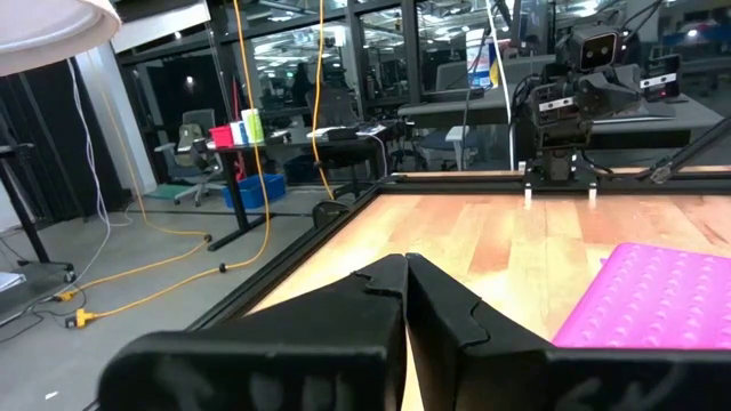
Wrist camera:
<question>In this picture, how far from the camera is the surface at (98, 194)? In feet, please.</question>
<answer>It's roughly 14 feet from the lens.</answer>
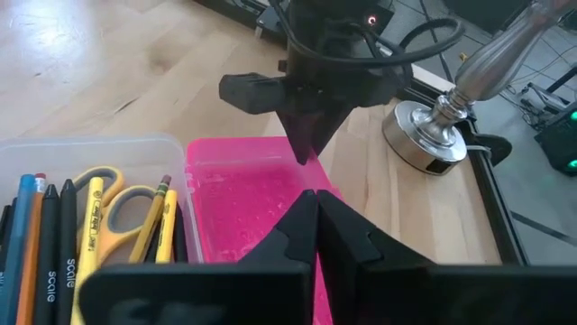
<question>In this picture, how far from the camera is the surface at (540, 242)? In feet, please.</question>
<answer>It's roughly 7 feet from the lens.</answer>
